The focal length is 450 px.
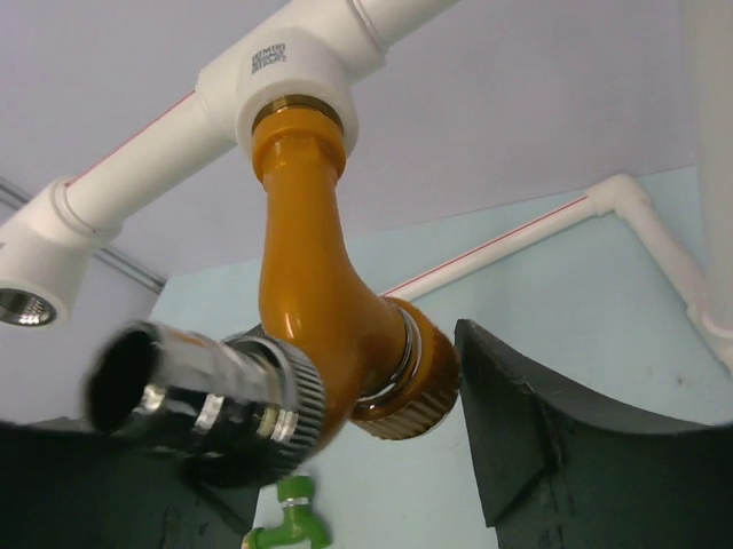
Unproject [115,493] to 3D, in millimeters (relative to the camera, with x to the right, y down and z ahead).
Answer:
(-33, 28, 57)

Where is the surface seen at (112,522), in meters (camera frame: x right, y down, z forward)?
(-0.035, 0.033, 0.060)

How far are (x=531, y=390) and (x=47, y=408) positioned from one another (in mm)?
993

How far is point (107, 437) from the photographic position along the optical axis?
0.06 metres

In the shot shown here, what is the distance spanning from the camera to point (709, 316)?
33.7 centimetres

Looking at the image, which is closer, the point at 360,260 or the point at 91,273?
the point at 360,260

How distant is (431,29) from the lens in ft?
1.31

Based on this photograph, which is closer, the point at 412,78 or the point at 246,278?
the point at 412,78

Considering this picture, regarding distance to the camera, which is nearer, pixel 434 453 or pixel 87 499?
pixel 87 499

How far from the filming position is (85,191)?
0.605ft

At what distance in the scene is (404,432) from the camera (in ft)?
0.37

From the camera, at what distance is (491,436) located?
109 mm

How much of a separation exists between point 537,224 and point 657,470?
492 mm

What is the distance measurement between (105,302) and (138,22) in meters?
0.65

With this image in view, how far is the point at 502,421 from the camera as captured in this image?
10.0cm

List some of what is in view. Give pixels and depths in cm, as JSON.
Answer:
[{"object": "faucet", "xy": [309, 275], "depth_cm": 9.4}]

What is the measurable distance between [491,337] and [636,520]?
0.07m

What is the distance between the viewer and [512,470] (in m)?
0.09
